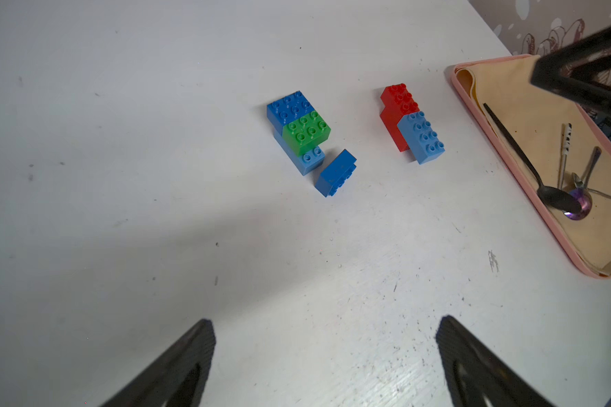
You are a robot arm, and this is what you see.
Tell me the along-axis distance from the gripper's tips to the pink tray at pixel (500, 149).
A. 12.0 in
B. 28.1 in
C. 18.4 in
A.
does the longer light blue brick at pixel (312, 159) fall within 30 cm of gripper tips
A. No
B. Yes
B.
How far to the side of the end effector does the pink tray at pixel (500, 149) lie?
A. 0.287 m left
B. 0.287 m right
B.
